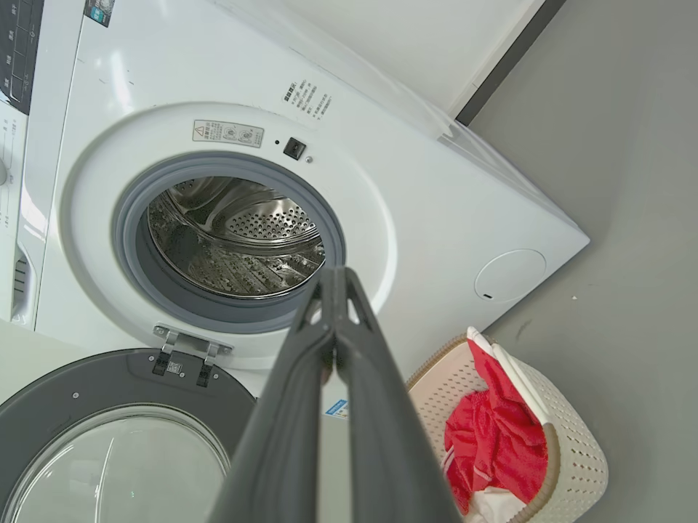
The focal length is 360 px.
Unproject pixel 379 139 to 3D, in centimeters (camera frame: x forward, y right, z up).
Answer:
(42.2, 3.5, 14.4)

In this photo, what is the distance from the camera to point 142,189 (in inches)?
17.69

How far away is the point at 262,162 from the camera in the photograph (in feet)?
1.470

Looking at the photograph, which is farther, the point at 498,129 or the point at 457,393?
the point at 498,129

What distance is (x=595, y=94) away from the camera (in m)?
0.694

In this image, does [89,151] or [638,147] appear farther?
[638,147]

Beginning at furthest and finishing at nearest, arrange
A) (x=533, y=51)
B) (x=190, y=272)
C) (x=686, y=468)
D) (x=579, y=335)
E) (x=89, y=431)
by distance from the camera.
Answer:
(x=533, y=51), (x=190, y=272), (x=579, y=335), (x=89, y=431), (x=686, y=468)

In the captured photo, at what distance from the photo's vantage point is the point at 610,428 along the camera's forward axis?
1.558 feet

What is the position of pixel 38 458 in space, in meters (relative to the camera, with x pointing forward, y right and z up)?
(0.446, -0.417, -0.266)

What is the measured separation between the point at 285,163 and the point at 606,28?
744mm

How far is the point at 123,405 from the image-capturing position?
0.527 meters

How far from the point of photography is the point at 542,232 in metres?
0.539

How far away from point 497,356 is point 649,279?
0.246 meters

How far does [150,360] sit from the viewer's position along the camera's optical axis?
0.581 metres

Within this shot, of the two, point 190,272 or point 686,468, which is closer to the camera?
point 686,468

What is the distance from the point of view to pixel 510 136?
2.827 feet

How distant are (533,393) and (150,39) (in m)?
0.550

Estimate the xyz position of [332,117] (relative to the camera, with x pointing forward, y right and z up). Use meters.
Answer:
(0.400, -0.019, 0.161)

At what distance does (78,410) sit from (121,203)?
0.309 metres

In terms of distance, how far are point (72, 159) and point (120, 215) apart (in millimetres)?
89

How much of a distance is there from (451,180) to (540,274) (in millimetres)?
248

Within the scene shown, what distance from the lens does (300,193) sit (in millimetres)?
475

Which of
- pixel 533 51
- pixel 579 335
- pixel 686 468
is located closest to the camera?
pixel 686 468
